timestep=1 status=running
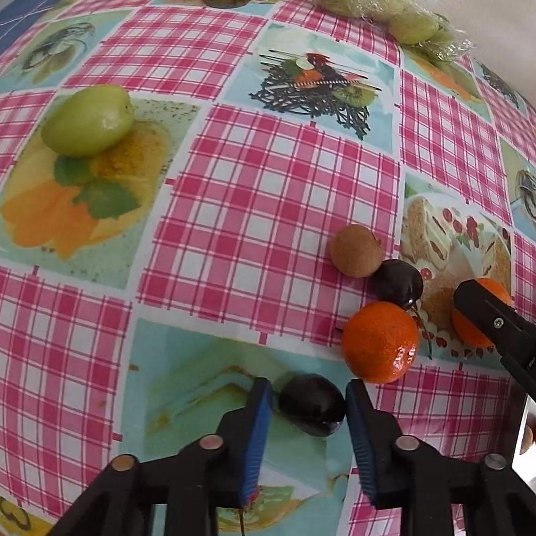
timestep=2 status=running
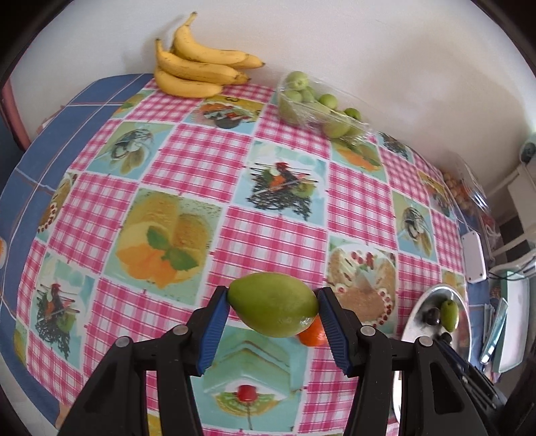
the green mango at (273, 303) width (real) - 4.7 cm
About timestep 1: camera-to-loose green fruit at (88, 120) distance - 8.8 cm
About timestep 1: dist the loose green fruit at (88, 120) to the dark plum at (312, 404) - 16.2 cm
